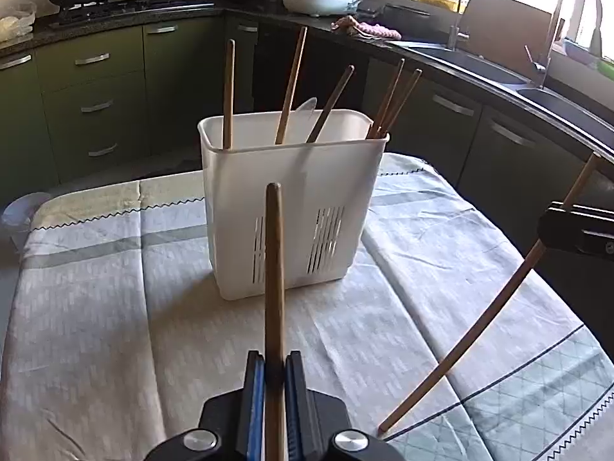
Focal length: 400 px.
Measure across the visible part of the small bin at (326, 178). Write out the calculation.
Physical size ≈ 15.8 cm
Opposite edges: (291, 113), (305, 284)
Apparent size = sqrt((305 - 291)^2 + (284 - 113)^2) = 172 px
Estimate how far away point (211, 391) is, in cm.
29.8
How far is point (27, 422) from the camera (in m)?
0.257
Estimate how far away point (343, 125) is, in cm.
33.1
